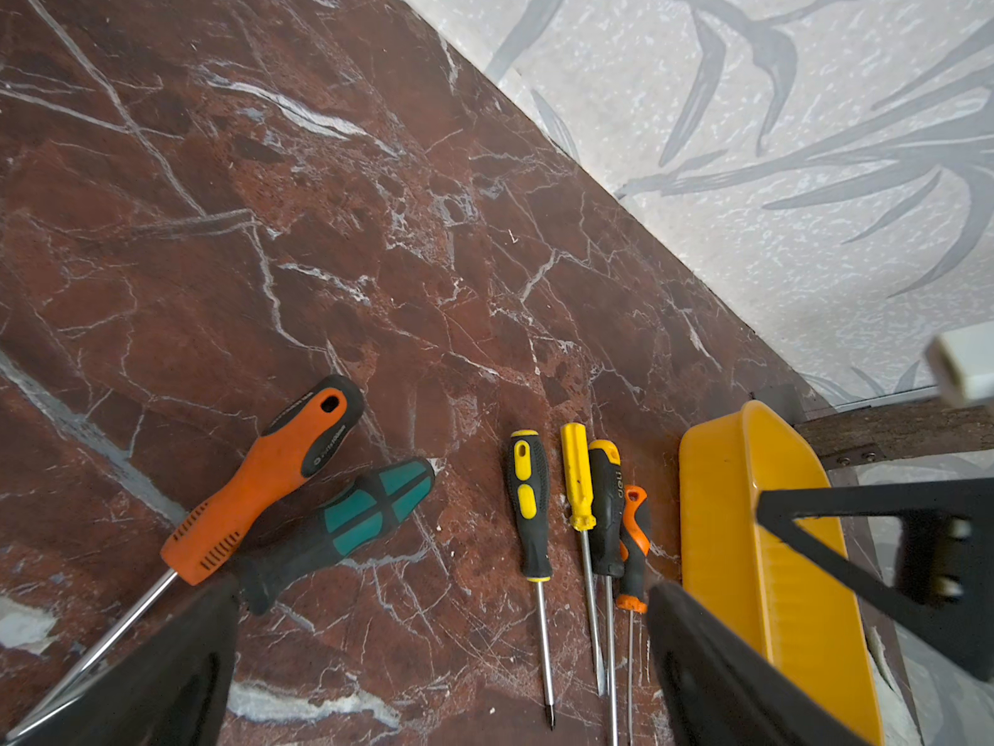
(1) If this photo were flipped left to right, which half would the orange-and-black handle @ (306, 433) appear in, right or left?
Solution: Right
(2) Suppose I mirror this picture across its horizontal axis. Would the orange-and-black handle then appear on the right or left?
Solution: Left
